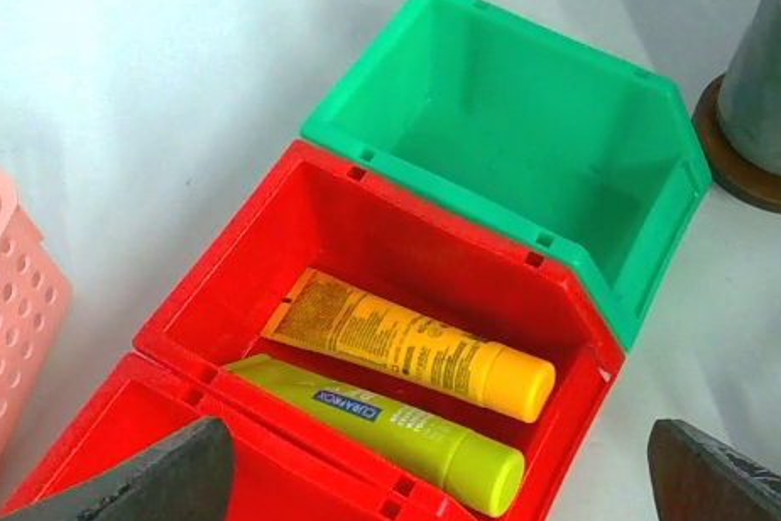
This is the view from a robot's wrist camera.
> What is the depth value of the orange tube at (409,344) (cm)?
Approx. 33.5 centimeters.
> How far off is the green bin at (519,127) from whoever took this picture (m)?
Approx. 0.420 meters.
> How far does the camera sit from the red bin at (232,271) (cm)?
Approx. 32.0 centimeters.
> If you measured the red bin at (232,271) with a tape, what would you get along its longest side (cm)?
Approx. 18.3 centimeters.
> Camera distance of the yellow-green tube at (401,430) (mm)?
Approx. 298 millimeters.
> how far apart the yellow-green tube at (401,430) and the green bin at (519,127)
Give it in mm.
Approx. 210 millimeters.
